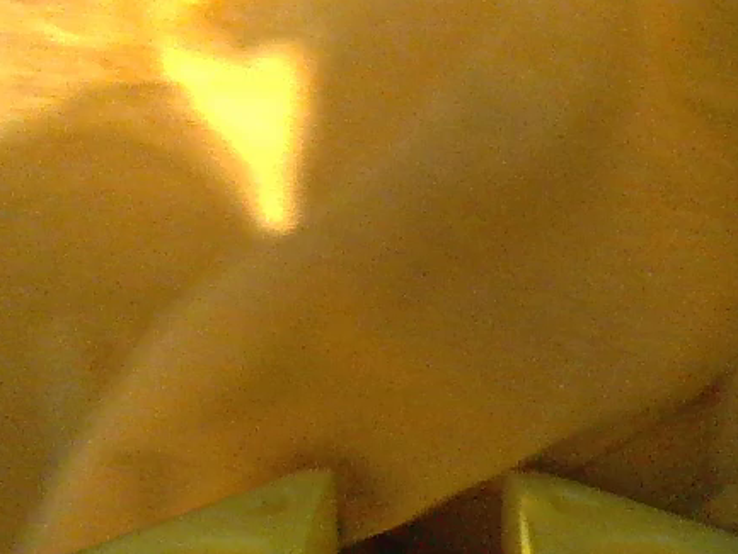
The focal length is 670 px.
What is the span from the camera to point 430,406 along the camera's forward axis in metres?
0.090

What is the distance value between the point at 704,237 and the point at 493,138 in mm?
29

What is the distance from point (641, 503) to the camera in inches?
3.01

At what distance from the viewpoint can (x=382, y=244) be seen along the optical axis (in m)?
0.093

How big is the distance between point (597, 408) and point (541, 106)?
0.128 ft

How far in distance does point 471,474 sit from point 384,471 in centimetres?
1.2

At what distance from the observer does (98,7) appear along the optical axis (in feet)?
0.392

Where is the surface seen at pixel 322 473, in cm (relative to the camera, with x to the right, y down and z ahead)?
(-0.6, 2.6, 8.9)

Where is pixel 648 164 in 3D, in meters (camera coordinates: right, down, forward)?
(0.035, -0.014, 0.081)

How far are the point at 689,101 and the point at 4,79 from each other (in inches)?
4.67

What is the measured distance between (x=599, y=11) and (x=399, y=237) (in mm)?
39

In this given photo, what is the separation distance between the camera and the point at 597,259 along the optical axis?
84 millimetres

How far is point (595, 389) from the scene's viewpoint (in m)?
0.083

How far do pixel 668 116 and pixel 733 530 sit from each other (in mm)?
49

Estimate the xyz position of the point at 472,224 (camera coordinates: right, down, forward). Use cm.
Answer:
(1.4, -0.7, 8.9)

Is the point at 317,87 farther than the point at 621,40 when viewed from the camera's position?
Yes

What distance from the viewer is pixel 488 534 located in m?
0.090

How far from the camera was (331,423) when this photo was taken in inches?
3.66

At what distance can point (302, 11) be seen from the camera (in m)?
0.104

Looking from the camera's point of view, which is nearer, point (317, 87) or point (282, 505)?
point (282, 505)
